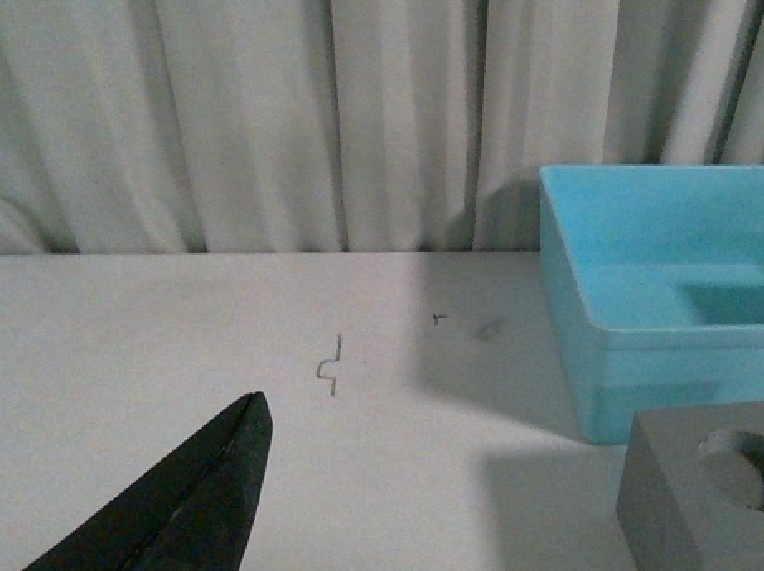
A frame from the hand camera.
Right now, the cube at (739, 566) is 23.0 cm from the gripper tips.
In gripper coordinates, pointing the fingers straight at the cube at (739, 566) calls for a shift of 10.6 cm to the right and 18.0 cm down.
